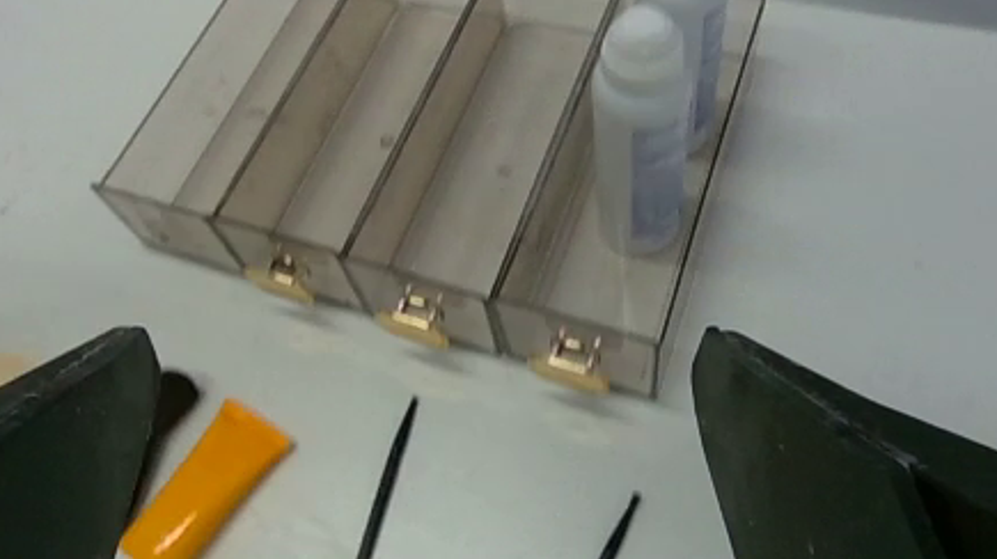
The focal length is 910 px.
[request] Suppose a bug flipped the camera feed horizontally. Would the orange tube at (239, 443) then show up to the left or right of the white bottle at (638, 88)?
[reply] right
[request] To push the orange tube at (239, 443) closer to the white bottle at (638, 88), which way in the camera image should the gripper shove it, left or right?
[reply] right
